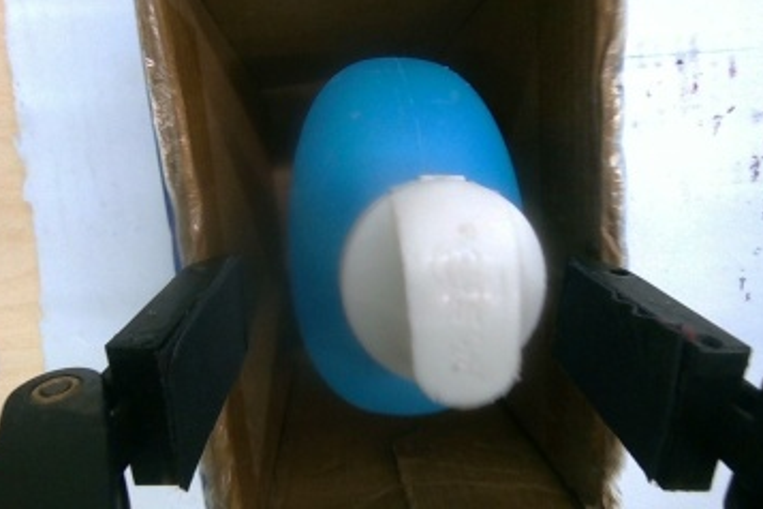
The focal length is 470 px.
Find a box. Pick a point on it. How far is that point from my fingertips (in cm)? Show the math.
Where the fingertips would meet: at (394, 283), depth ≈ 11.4 cm
Box: at (242, 54), depth ≈ 18.2 cm
Forward = object depth - fingertip depth = 18.2 - 11.4 = 6.8 cm
Right of the fingertips ≈ -5.4 cm
Down from the fingertips ≈ -8.5 cm
Straight-line distance = sqrt(forward^2 + right^2 + down^2) = sqrt(6.8^2 + (-5.4)^2 + (-8.5)^2) = 12.2 cm
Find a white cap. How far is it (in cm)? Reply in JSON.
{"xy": [443, 272], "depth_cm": 6.6}
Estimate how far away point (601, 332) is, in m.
0.081
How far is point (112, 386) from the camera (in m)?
0.065
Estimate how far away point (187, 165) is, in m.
0.102
